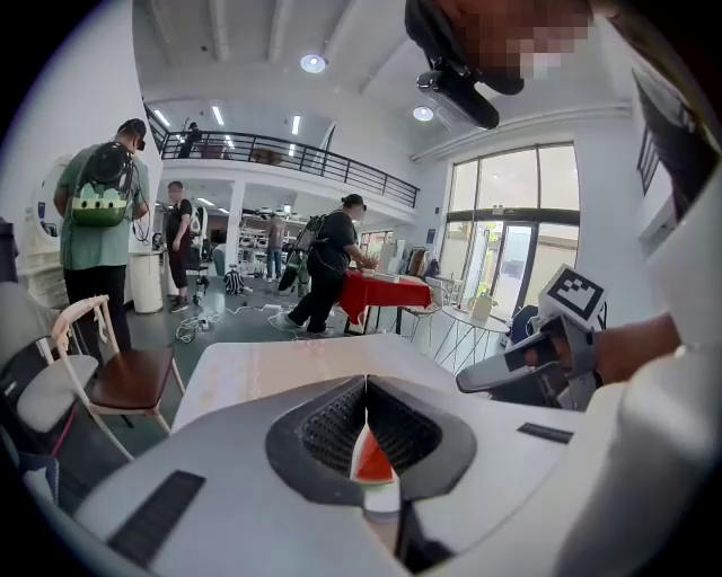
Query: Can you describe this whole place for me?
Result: This is a bright, high-ceilinged indoor space with white walls, a railed upper level and tall windows beside a glass door. Several people are standing around, some wearing backpacks and headgear, among tables, chairs and loose cables on the floor. In the foreground, gripper jaws are in use over a pale tabletop.
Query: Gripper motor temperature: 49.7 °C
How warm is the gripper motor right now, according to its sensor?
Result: 49.7 °C
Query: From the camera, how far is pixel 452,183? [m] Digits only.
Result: 4.41
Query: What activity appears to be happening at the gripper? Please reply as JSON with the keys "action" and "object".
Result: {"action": "holding between the gripper jaws", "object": "small red and white item"}
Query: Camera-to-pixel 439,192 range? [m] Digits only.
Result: 4.55
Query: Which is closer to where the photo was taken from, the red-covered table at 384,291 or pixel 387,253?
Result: red-covered table at 384,291
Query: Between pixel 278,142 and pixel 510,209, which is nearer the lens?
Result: pixel 510,209
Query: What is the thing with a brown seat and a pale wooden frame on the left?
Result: A chair
